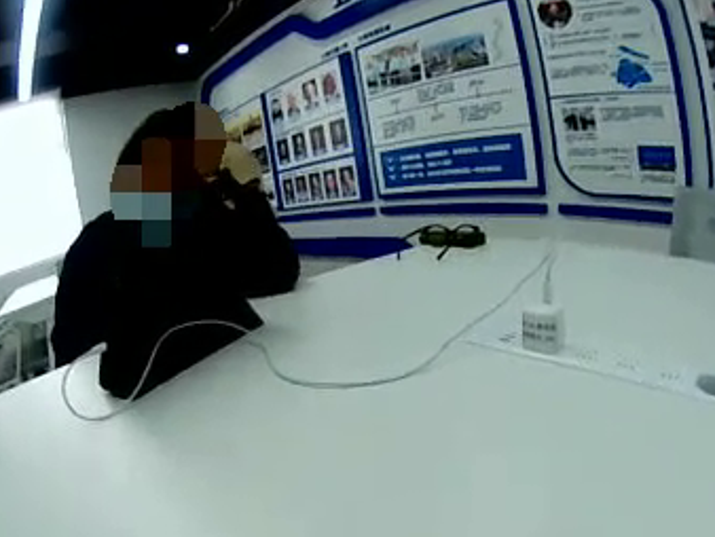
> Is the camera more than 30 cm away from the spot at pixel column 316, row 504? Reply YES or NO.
NO.
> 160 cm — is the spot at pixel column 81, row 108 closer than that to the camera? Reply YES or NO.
NO.
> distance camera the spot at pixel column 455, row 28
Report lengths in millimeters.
Roughly 2223 mm.
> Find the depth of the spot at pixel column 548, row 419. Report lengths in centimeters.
About 27.2 cm.
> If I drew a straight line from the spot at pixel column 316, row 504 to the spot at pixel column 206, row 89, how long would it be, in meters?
Just about 5.038 m.
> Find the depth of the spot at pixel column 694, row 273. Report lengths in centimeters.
The depth is 61.3 cm.
